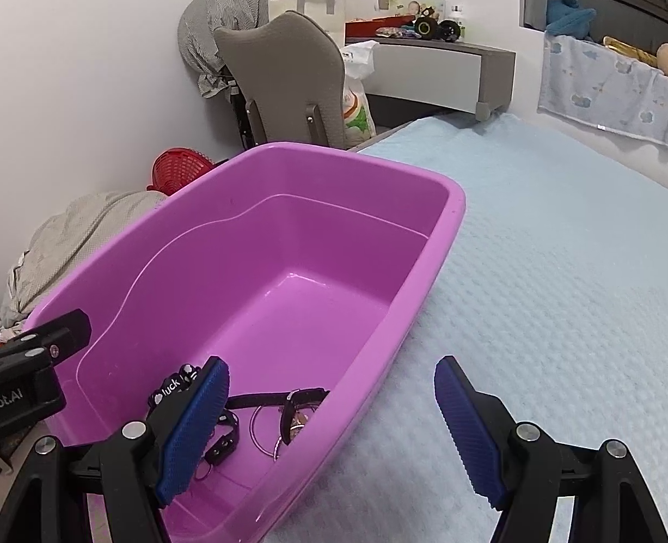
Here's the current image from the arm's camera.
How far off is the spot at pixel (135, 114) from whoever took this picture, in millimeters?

Depth: 993 mm.

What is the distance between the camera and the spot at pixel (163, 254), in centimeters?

Maybe 30.6 cm.

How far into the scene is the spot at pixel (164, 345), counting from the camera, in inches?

That's 13.0 in.

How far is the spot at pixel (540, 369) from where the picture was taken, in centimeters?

Around 33.7 cm.

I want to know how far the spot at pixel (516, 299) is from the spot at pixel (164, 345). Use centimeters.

Around 45.4 cm, point to point.

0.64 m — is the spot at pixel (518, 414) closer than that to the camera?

yes

